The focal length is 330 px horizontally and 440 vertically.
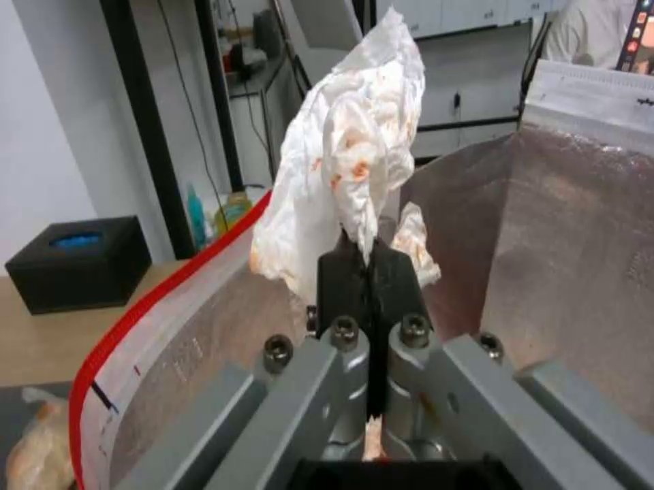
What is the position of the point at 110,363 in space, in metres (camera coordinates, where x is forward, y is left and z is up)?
(0.174, 0.117, -0.046)

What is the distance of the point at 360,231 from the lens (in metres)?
0.13

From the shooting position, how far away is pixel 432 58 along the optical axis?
2.62m

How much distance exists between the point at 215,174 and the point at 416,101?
1.29 m

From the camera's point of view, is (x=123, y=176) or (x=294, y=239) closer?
(x=294, y=239)

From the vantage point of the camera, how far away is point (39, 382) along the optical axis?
546 mm

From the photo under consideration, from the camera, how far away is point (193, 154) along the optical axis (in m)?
1.17

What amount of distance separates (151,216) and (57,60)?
356mm

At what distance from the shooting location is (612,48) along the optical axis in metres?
1.43

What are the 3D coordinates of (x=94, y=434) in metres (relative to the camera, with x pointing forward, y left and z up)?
(0.165, 0.119, -0.071)

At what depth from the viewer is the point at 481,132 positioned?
2.75 meters

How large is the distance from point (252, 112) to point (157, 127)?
99.6cm

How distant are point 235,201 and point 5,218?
22.35 inches

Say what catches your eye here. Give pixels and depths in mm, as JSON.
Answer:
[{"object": "crumpled white tissue", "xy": [348, 151], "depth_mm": 129}]

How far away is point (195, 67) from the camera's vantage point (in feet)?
3.89

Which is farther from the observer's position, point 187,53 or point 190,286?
point 187,53

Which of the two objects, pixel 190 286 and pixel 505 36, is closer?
pixel 190 286

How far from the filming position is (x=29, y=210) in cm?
72.4
